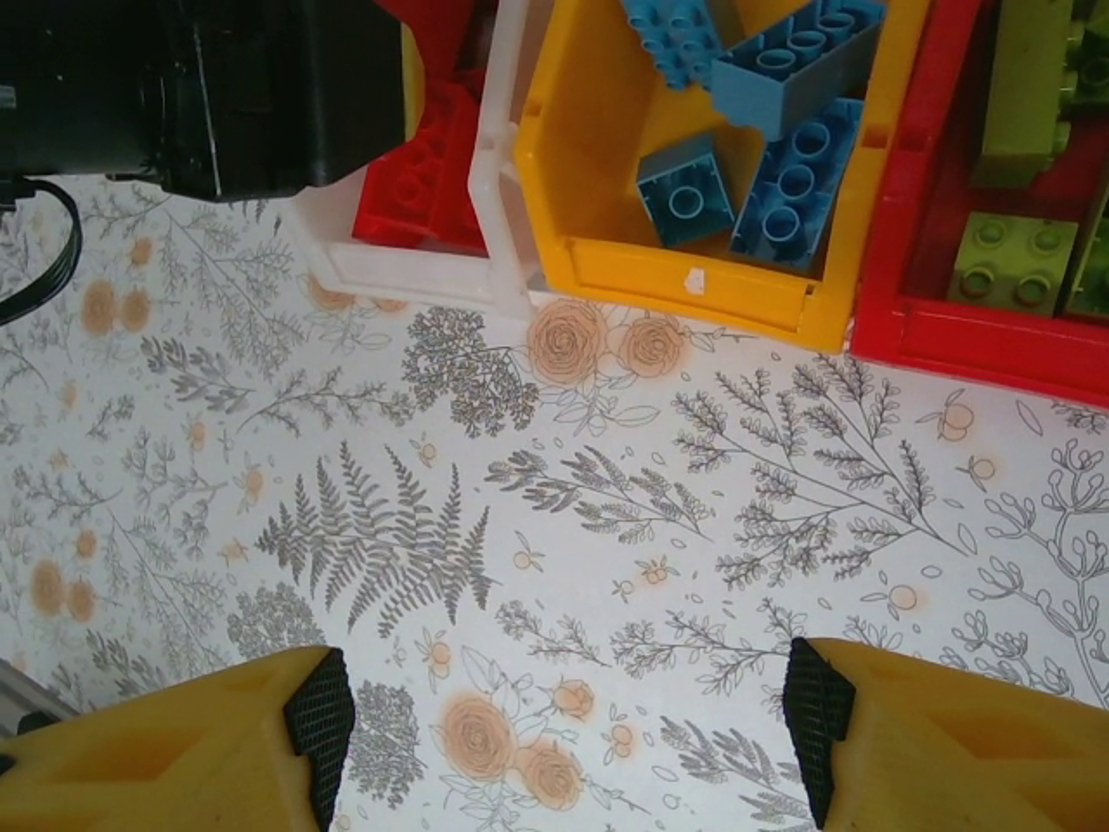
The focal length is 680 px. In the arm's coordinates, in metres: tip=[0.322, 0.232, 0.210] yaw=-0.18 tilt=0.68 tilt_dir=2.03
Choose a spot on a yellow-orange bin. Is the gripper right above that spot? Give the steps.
Yellow-orange bin: at (693, 279)
Spot straight below the gripper: (776, 543)
Offset right in the picture ≈ -0.019 m
Offset up in the picture ≈ 0.098 m
Picture right, in the arm's axes = (cos(yaw), sin(yaw)) = (cos(-0.18), sin(-0.18)) = (0.984, -0.179)
Picture up, in the arm's axes = (-sin(yaw), cos(yaw)) = (0.179, 0.984)
Move = offset right * picture right + offset up * picture up = -0.019 * (0.984, -0.179) + 0.098 * (0.179, 0.984) = (-0.001, 0.100) m
Goal = tip + move = (0.322, 0.232) + (-0.001, 0.100) = (0.321, 0.332) m
Length of the move = sqrt((-0.001)^2 + 0.100^2) = 0.100 m
Lined up (within 0.02 m)? 0.100 >= 0.02, so no
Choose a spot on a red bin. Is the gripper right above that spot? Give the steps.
Red bin: at (988, 338)
Spot straight below the gripper: (776, 543)
Offset right in the picture ≈ 0.072 m
Offset up in the picture ≈ 0.067 m
Picture right, in the arm's axes = (cos(yaw), sin(yaw)) = (cos(-0.18), sin(-0.18)) = (0.984, -0.179)
Picture up, in the arm's axes = (-sin(yaw), cos(yaw)) = (0.179, 0.984)
Move = offset right * picture right + offset up * picture up = 0.072 * (0.984, -0.179) + 0.067 * (0.179, 0.984) = (0.083, 0.053) m
Goal = tip + move = (0.322, 0.232) + (0.083, 0.053) = (0.405, 0.285) m
Length of the move = sqrt(0.083^2 + 0.053^2) = 0.098 m
Lined up (within 0.02 m)? 0.098 >= 0.02, so no
